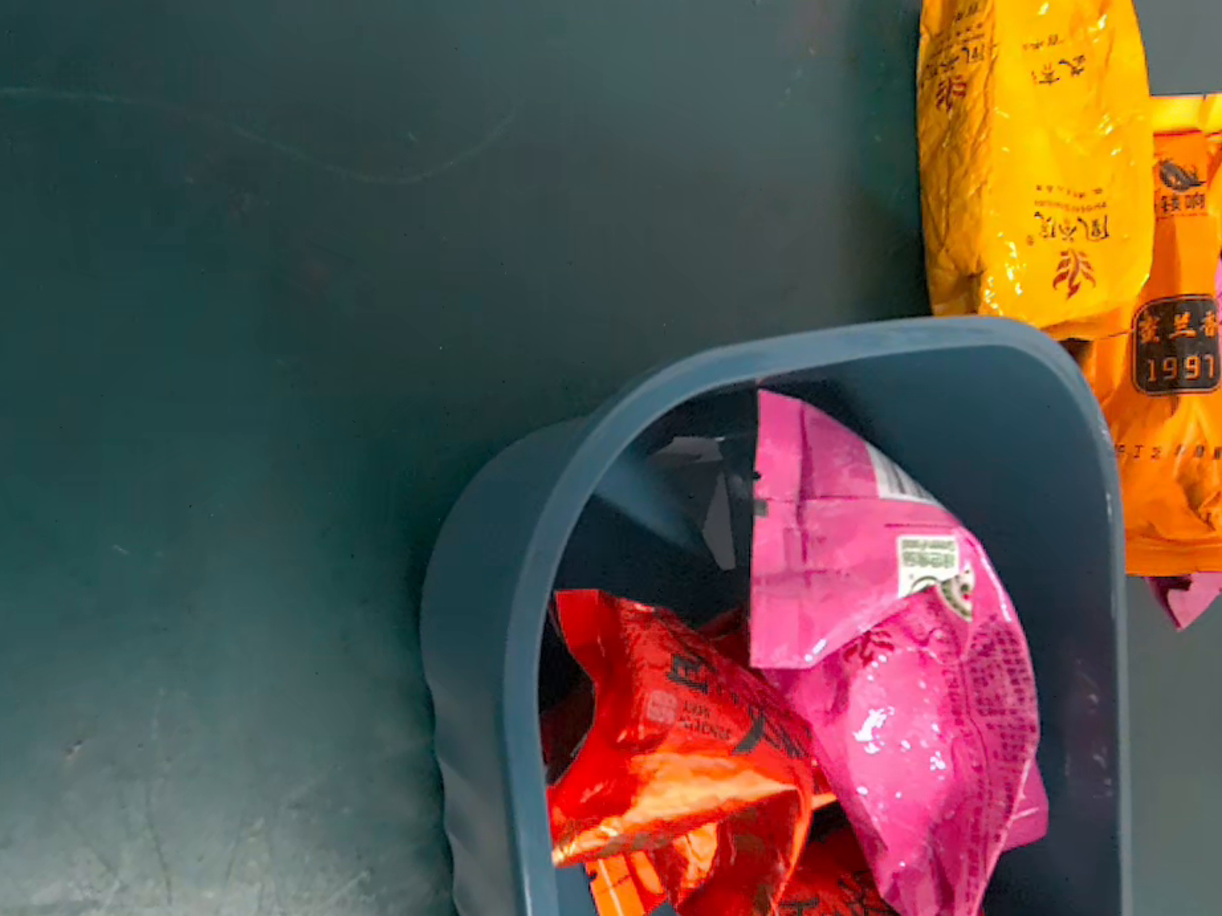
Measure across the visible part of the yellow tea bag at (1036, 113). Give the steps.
Physical span ≈ 6.0 cm
Edge pixels: (917, 115), (1148, 112)
Span in the image = √((1148 - 917)² + (115 - 112)²) = 231 px
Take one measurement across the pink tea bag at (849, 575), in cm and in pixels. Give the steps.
Physical span ≈ 9.8 cm
Edge pixels: (759, 411), (1002, 850)
Span in the image = √((1002 - 759)² + (850 - 411)²) = 502 px
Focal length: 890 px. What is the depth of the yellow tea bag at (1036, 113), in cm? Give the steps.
Distance = focal length · physical span / span in the image = 890 · 6.0 / 231 = 23.1 cm
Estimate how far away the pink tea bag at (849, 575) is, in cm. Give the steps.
Distance = focal length · physical span / span in the image = 890 · 9.8 / 502 = 17.4 cm
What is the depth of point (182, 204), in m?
0.160
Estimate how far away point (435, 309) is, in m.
0.185
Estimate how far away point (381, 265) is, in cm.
17.9
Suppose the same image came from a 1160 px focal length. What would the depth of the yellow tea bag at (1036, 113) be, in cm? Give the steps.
Distance = focal length · physical span / span in the image = 1160 · 6.0 / 231 = 30.1 cm
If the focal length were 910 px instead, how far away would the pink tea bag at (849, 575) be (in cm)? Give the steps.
Distance = focal length · physical span / span in the image = 910 · 9.8 / 502 = 17.8 cm
